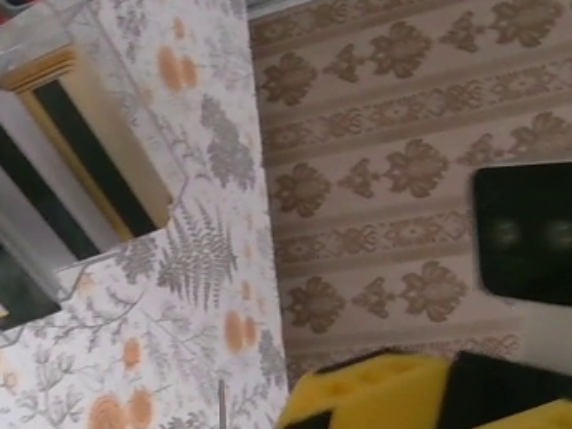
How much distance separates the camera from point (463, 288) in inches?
28.62

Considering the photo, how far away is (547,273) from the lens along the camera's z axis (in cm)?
19.0

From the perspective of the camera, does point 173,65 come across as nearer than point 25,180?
No

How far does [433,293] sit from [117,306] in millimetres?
421

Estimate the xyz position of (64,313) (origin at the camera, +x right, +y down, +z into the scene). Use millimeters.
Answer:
(-129, 57, 363)

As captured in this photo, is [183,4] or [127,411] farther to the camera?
[183,4]

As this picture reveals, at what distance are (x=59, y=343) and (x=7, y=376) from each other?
0.05m

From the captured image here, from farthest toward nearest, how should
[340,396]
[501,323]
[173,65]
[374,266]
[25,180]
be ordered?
1. [374,266]
2. [501,323]
3. [173,65]
4. [25,180]
5. [340,396]

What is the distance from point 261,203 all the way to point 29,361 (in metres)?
0.42

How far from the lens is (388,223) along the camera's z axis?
2.512 feet

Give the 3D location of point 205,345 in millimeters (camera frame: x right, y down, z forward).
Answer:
(-68, 109, 531)

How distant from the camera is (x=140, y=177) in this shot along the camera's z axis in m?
0.28

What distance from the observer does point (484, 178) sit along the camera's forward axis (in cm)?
20.1

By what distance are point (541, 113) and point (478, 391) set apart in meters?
0.60

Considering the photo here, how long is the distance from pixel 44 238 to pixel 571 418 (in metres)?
0.20

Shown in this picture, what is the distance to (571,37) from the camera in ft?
2.40

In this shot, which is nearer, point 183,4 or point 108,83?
point 108,83

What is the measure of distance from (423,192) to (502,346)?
0.19 meters

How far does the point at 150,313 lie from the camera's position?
0.46 metres

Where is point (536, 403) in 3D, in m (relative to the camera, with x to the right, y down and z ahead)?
(0.070, 0.054, 0.187)

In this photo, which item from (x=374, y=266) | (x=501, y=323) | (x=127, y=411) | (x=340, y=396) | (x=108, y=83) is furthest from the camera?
(x=374, y=266)

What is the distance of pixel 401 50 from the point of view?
79.0 centimetres

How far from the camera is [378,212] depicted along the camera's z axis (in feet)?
2.53
